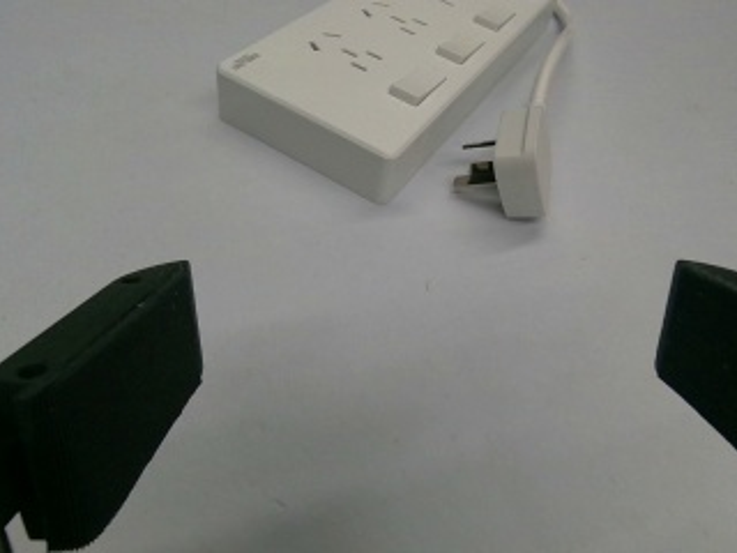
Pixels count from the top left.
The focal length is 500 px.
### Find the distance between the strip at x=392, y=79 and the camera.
about 0.214 m

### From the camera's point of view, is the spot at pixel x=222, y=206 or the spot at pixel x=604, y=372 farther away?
the spot at pixel x=222, y=206

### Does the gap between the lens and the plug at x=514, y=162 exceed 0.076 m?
yes

